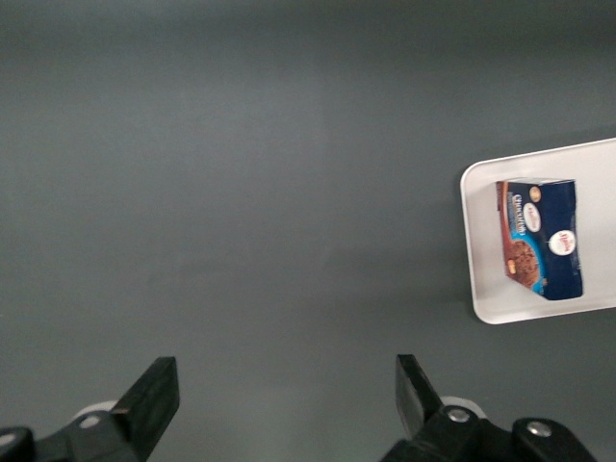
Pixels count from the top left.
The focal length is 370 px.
what's the real distance the point at (40, 222) to the point at (500, 130)
Use centimeters. distance from the point at (40, 222) to the point at (500, 130) is roughly 69.6 cm
The point at (155, 357) — depth, in centimeters? The camera's distance to the point at (155, 357) comes out to 60.7 cm.
Report the depth value at the point at (40, 222). Use centimeters. The point at (40, 222) is at a depth of 57.1 cm.
